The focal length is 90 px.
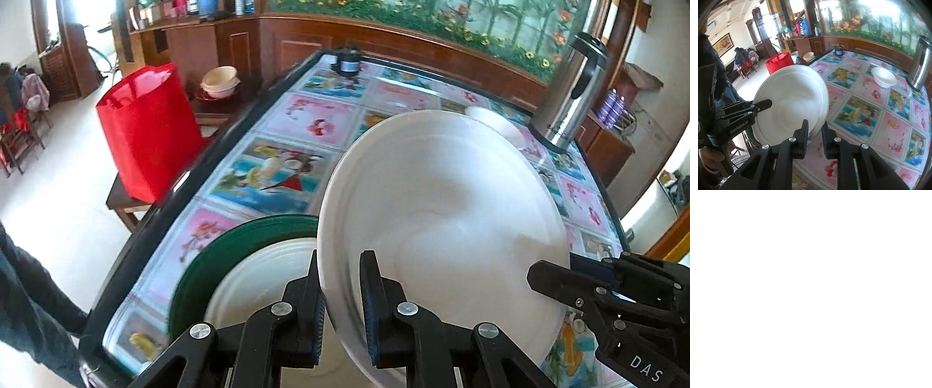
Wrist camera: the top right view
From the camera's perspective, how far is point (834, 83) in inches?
14.30

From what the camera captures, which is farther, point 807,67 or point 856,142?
point 856,142

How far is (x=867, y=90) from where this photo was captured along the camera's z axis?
1.006ft

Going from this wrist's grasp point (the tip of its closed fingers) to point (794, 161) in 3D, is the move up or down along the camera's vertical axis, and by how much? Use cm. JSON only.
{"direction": "down", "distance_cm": 12.9}

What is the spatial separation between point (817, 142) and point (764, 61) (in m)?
4.035

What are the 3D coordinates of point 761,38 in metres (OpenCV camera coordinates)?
(-2.055, -2.367, 2.478)

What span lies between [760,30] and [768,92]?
378.4cm

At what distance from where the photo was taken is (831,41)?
1185 mm

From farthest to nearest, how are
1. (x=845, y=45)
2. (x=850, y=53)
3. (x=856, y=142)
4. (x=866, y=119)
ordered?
(x=845, y=45)
(x=850, y=53)
(x=866, y=119)
(x=856, y=142)

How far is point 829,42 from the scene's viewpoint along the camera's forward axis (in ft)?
4.046

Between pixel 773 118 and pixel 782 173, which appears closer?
pixel 782 173

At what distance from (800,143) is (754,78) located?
2979 millimetres

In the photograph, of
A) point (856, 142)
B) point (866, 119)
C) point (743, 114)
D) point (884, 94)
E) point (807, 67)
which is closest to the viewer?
point (743, 114)

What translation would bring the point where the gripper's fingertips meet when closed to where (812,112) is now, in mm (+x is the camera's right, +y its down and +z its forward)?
(-4, -14, 29)

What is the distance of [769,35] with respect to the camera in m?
2.859

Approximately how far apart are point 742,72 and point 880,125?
3635 mm

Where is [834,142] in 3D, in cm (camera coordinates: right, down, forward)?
(1.8, 3.9, 7.2)

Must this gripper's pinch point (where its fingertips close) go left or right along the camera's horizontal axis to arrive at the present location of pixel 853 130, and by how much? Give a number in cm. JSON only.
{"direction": "right", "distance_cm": 10.9}

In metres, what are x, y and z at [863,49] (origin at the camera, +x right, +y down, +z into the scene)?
(0.671, -0.685, 0.965)

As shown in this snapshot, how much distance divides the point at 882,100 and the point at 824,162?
11.24 inches

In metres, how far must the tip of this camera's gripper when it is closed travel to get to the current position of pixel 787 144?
0.065

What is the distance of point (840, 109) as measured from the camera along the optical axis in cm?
28.1

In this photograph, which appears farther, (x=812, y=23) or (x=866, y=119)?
(x=812, y=23)

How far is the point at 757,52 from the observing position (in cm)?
338.5

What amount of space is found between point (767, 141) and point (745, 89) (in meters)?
2.682

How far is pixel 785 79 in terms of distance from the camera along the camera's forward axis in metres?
0.171

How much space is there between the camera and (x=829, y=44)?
125.7 cm
